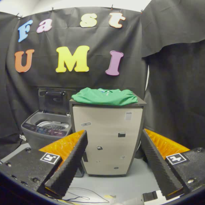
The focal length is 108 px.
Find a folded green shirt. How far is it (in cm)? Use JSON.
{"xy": [104, 97], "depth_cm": 55.9}
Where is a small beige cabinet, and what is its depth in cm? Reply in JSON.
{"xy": [106, 138], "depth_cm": 54.8}
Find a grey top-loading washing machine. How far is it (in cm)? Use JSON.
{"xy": [47, 128], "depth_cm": 56.2}
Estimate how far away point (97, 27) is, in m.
0.97
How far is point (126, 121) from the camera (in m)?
0.54
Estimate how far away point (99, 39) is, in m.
1.01
